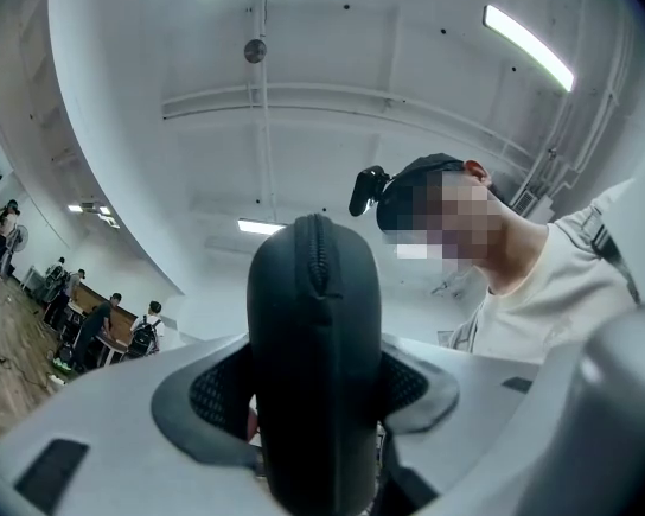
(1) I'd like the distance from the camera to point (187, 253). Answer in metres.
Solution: 2.72 m
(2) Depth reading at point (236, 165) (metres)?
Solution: 2.19 m
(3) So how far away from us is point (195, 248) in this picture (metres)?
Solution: 2.91 m
